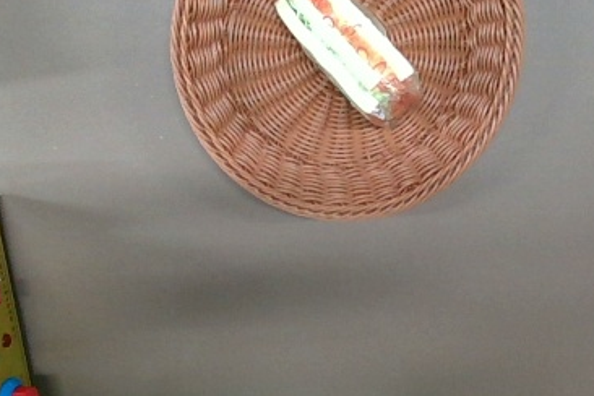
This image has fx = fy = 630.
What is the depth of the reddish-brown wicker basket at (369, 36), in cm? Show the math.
True size ≈ 28.8 cm
Opposite edges: (172, 36), (521, 36)
Apparent size = 521 − 172 = 349 px
Depth = focal length × true size ÷ apparent size = 630 × 28.8 ÷ 349 = 52.0 cm
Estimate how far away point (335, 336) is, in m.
0.676
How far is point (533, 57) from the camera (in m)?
0.577
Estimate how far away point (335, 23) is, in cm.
48.9
